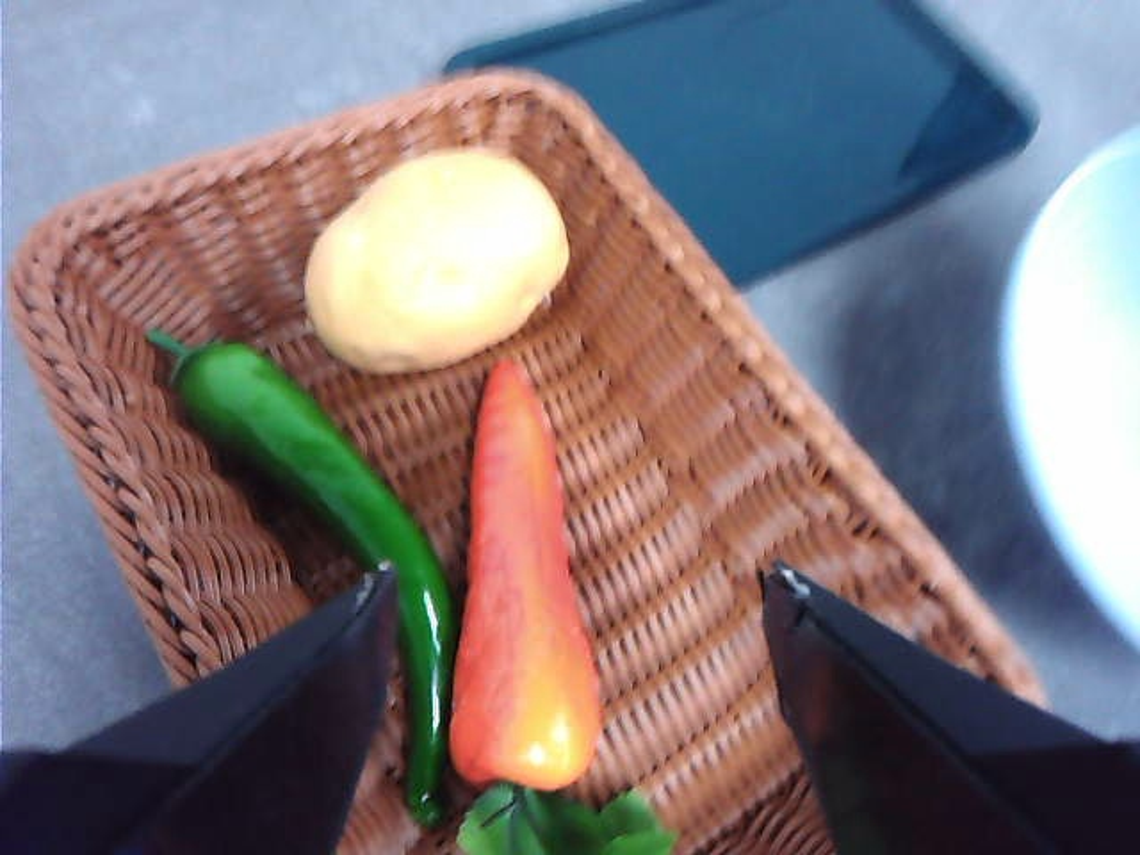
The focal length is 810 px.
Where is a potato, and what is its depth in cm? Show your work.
Position in the image: (449, 250)
Endpoints: (311, 321), (553, 200)
Size in pixels = √((553 − 311)² + (321 − 200)²) = 271 px
Actual size ≈ 9.1 cm
Depth = focal length × actual size / size in pixels = 810 × 9.1 / 271 = 27.2 cm
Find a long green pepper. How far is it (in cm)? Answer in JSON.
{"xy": [243, 401], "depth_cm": 25.4}
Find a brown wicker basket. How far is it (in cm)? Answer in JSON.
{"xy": [706, 464], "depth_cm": 28.2}
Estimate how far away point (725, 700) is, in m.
0.27
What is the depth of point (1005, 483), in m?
0.33
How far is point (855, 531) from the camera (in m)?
0.25
